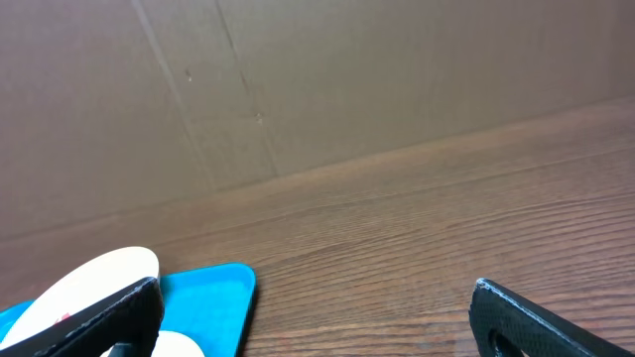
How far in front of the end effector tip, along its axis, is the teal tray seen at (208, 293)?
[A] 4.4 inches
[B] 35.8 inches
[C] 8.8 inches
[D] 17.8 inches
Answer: [C] 8.8 inches
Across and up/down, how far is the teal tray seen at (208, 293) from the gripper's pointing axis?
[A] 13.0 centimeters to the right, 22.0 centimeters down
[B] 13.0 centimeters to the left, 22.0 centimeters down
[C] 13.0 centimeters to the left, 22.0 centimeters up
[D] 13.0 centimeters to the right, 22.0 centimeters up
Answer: [B] 13.0 centimeters to the left, 22.0 centimeters down
